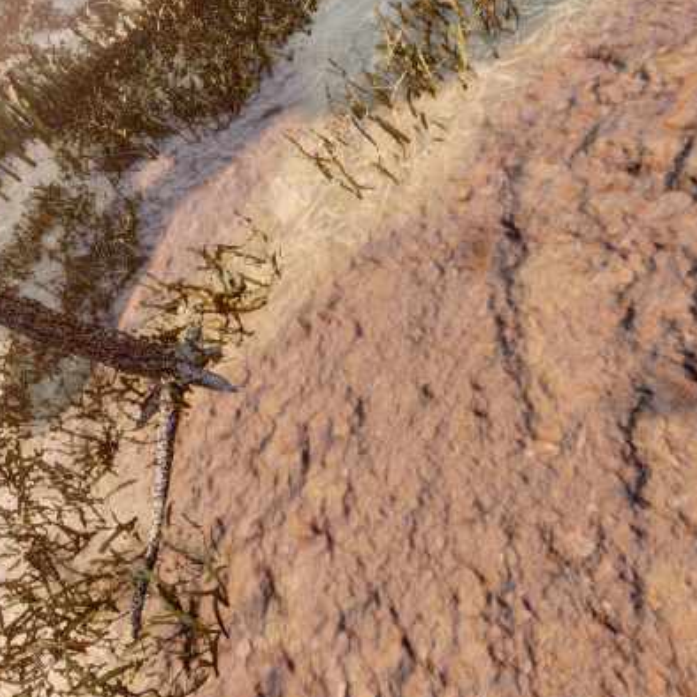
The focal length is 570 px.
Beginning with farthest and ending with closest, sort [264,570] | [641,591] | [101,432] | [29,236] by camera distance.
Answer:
1. [29,236]
2. [101,432]
3. [264,570]
4. [641,591]

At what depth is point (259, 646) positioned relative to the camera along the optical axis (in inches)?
122

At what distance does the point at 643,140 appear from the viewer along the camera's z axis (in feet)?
9.49

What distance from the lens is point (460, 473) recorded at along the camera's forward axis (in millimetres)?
2806

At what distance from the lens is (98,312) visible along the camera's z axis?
5.85 meters

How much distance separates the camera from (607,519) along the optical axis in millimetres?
2313

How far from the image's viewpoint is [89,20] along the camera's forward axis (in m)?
19.0

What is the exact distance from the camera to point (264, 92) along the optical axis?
230 inches

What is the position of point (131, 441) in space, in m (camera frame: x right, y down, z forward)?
(-1.57, 0.66, 4.23)

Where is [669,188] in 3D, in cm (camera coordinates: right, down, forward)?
(159, -80, 270)

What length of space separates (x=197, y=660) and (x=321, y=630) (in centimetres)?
86

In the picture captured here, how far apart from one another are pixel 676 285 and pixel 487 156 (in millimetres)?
1535

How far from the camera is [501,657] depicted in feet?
7.75

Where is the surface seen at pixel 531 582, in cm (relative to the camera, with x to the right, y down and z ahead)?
(78, 99, 240)

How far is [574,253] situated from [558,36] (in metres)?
1.72

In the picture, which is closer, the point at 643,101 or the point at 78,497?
the point at 643,101

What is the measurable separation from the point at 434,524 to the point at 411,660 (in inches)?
23.3

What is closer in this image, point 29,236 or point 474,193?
point 474,193

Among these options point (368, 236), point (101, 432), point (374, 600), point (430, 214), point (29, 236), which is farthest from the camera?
point (29, 236)

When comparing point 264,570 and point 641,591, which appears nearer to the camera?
point 641,591

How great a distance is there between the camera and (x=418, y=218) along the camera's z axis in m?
3.71

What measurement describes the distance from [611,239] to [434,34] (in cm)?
266

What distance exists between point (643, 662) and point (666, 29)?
322 cm
